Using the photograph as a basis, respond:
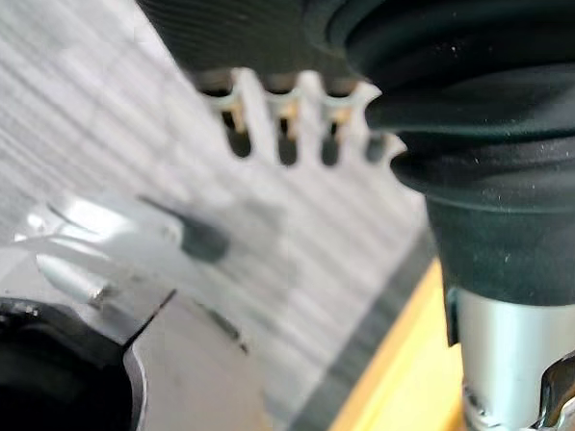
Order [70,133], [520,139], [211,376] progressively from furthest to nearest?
[70,133] > [211,376] > [520,139]

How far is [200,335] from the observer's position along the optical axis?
0.181m

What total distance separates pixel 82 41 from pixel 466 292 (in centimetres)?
68.6

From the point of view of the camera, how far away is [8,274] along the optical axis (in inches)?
6.53

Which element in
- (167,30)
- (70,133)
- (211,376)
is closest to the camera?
(167,30)

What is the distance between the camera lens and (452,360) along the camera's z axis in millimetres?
501

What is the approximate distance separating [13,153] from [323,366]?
69.2 cm

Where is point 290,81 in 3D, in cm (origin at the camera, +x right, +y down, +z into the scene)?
(0.1, -4.8, 10.5)

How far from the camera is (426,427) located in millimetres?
475

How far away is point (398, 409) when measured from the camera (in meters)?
0.462

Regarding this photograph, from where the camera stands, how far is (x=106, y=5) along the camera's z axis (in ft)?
1.771

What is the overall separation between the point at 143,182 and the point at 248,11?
0.542 meters

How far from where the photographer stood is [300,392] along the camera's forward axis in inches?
24.37

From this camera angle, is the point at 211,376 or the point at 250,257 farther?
the point at 250,257

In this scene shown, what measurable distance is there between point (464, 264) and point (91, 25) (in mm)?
695

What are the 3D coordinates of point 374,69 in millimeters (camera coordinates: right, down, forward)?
(19, -31, 63)

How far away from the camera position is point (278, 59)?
88mm

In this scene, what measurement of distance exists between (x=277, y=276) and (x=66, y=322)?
476 millimetres

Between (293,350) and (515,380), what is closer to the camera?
(515,380)

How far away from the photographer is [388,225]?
70.0 cm

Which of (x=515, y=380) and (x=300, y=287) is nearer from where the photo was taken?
(x=515, y=380)

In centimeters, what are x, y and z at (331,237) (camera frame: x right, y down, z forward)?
(10.0, 4.9, 65.3)

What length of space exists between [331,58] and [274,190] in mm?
533
